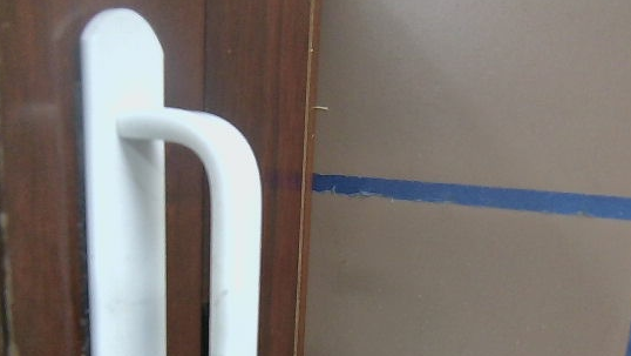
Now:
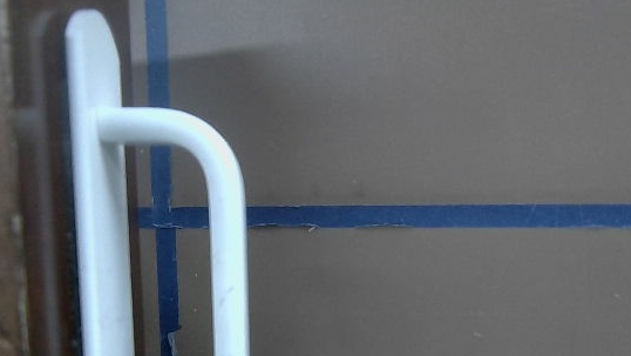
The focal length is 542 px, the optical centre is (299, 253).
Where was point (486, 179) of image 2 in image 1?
out of view
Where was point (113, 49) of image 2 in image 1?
moved
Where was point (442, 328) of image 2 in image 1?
out of view
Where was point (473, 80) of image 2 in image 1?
out of view
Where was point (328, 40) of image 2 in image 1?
out of view
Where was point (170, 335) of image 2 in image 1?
out of view
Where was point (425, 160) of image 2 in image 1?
out of view
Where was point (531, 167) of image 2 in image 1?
out of view
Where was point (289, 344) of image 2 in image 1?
out of view
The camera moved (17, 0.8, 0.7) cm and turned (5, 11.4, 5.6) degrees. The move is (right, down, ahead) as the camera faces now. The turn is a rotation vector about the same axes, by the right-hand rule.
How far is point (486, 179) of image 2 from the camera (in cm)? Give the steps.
Match in image 1: out of view, so can't triangulate
Estimated depth ≈ 23.2 cm
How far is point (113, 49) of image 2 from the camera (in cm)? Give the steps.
Match in image 1: it moved, so can't triangulate
Estimated depth ≈ 15.1 cm
